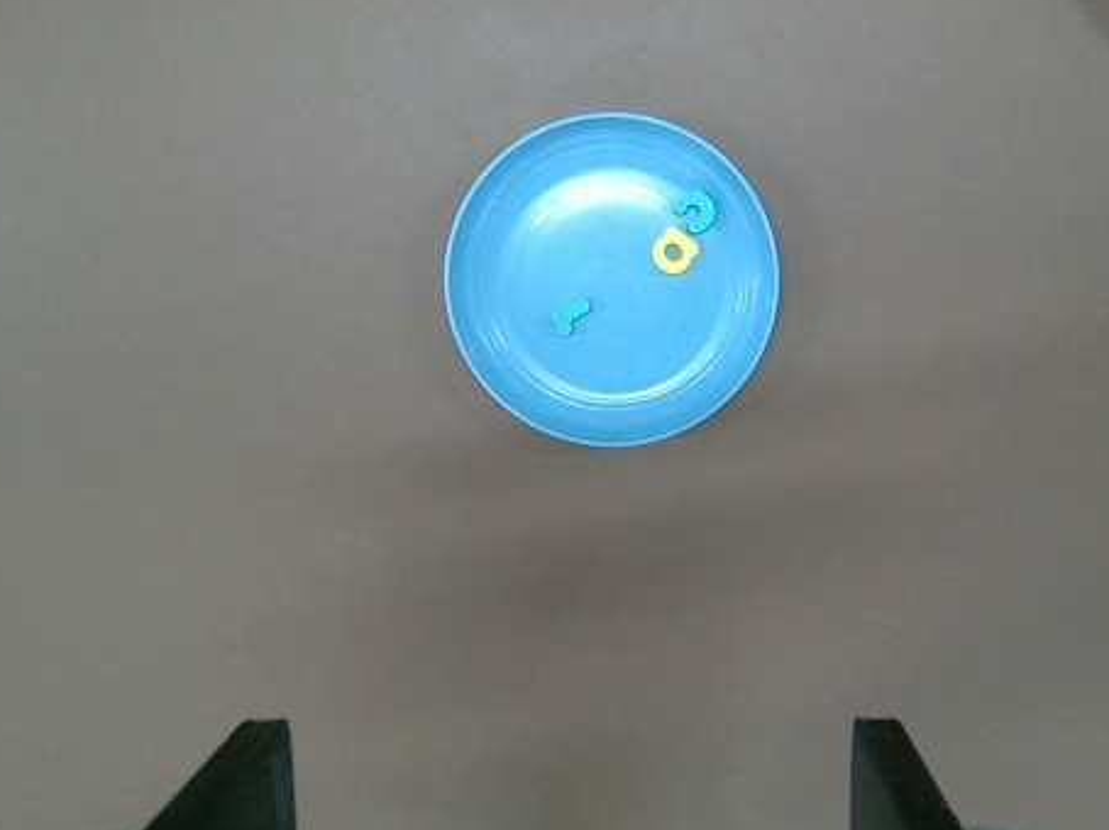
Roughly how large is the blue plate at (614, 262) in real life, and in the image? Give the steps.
Real size ≈ 19.6 cm
Edge pixels: (445, 279), (778, 279)
Size in pixels = 778 - 445 = 333 px
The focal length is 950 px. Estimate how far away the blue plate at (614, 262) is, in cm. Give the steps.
Distance from the camera = focal length · real size / size in pixels = 950 · 19.6 / 333 = 55.9 cm
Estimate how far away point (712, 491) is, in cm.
60.7
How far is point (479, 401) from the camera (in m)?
0.593
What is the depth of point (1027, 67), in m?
0.566
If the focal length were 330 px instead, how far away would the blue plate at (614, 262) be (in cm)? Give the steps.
Distance from the camera = focal length · real size / size in pixels = 330 · 19.6 / 333 = 19.4 cm
